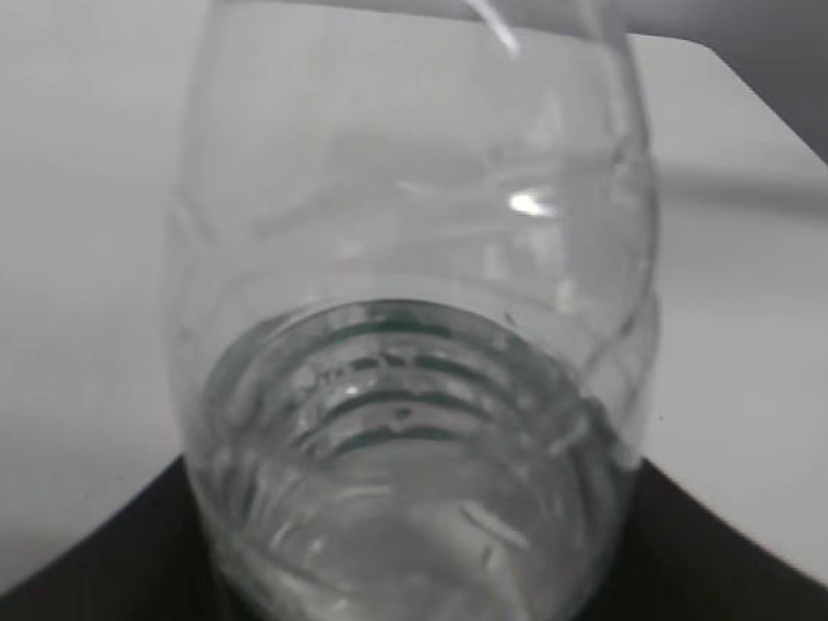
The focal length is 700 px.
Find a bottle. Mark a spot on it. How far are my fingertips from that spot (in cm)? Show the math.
Where the fingertips would meet: pixel (405, 463), depth: about 12.0 cm
Bottle: pixel (333, 175), depth: about 35.6 cm
Forward = object depth - fingertip depth = 35.6 - 12.0 = 23.6 cm
Right of the fingertips: about -3.1 cm
Down from the fingertips: about -7.6 cm
Total distance = sqrt(forward^2 + right^2 + down^2) = sqrt(23.6^2 + (-3.1)^2 + (-7.6)^2) = 25.0 cm
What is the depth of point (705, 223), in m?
0.339
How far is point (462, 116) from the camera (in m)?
0.436
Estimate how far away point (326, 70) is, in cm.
45.3
